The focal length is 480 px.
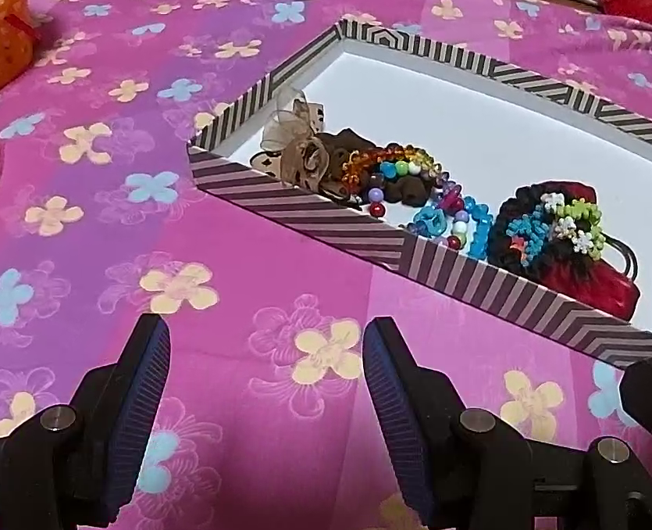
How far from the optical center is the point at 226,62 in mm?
425

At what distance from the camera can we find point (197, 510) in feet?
0.606

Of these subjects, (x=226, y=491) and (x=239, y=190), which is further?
(x=239, y=190)

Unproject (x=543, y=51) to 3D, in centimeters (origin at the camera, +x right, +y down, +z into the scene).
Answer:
(24.3, -22.1, 44.7)

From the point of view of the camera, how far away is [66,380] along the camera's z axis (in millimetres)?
217

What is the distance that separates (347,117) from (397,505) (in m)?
0.278

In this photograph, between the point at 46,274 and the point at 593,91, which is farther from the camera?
the point at 593,91

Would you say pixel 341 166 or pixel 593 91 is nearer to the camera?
pixel 341 166

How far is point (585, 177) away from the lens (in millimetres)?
330

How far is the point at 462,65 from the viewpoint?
15.18 inches

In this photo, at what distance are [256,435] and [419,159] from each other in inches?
7.43

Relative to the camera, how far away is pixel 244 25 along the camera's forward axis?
48.3cm

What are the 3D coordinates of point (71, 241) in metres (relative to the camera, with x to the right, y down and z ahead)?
(-0.162, -0.013, 0.277)

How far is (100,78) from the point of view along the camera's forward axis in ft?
1.347

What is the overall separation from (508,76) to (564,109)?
57mm

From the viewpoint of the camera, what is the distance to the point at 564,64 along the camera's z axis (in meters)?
0.456

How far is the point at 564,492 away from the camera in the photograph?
0.237 feet

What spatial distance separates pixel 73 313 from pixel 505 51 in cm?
45.6

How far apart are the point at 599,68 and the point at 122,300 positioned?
1.782 feet

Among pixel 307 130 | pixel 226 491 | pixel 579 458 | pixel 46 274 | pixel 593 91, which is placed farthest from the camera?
pixel 593 91

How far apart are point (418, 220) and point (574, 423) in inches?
5.69

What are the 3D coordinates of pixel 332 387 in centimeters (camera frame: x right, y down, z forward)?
(0.4, 5.9, 22.7)

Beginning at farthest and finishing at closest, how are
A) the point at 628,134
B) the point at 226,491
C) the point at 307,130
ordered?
the point at 628,134 > the point at 307,130 > the point at 226,491
